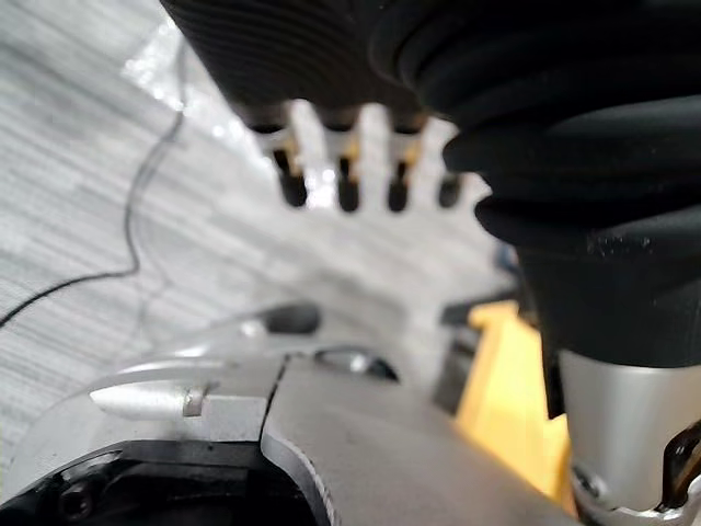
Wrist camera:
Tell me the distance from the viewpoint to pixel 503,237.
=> 2.6 inches
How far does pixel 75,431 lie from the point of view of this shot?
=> 4.9 inches
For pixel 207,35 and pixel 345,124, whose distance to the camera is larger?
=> Pixel 345,124
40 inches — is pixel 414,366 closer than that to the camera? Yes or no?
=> Yes
